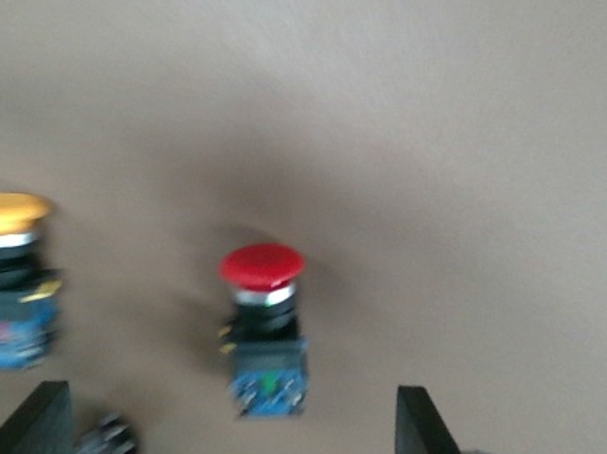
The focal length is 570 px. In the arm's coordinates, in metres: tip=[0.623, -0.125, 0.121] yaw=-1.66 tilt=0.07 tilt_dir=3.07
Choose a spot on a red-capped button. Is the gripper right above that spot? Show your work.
Red-capped button: at (258, 267)
Going straight down, the gripper lands at: (249, 288)
Gap right in the picture: about 0.003 m
Gap up in the picture: about 0.009 m
Picture right, in the arm's axes = (cos(yaw), sin(yaw)) = (cos(-1.66), sin(-1.66)) = (-0.089, -0.996)
Picture up, in the arm's axes = (-sin(yaw), cos(yaw)) = (0.996, -0.089)
Move = gap right * picture right + gap up * picture up = 0.003 * (-0.089, -0.996) + 0.009 * (0.996, -0.089) = (0.009, -0.004) m
New position = tip + move = (0.623, -0.125) + (0.009, -0.004) = (0.632, -0.129) m
Distance to move = sqrt(0.009^2 + (-0.004)^2) = 0.010 m
Lined up (within 0.02 m)? 0.010 < 0.02, so yes
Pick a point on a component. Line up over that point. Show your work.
Component: at (264, 342)
Going straight down, the gripper lands at: (249, 288)
Gap right in the picture: about 0.005 m
Gap up in the picture: about -0.027 m
Picture right, in the arm's axes = (cos(yaw), sin(yaw)) = (cos(-1.66), sin(-1.66)) = (-0.089, -0.996)
Picture up, in the arm's axes = (-sin(yaw), cos(yaw)) = (0.996, -0.089)
Move = gap right * picture right + gap up * picture up = 0.005 * (-0.089, -0.996) + (-0.027) * (0.996, -0.089) = (-0.027, -0.003) m
New position = tip + move = (0.623, -0.125) + (-0.027, -0.003) = (0.596, -0.128) m
Distance to move = sqrt((-0.027)^2 + (-0.003)^2) = 0.027 m
Lined up before the move (within 0.02 m)? 0.027 >= 0.02, so no
